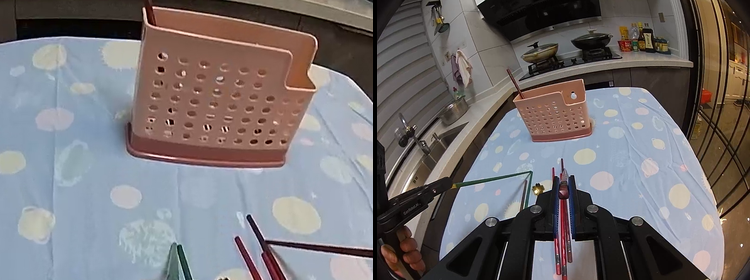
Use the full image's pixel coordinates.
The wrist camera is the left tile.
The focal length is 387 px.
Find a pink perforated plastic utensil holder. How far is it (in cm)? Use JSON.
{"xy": [219, 100], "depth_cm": 36.5}
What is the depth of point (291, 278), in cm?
32.9
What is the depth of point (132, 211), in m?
0.353
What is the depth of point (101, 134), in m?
0.426
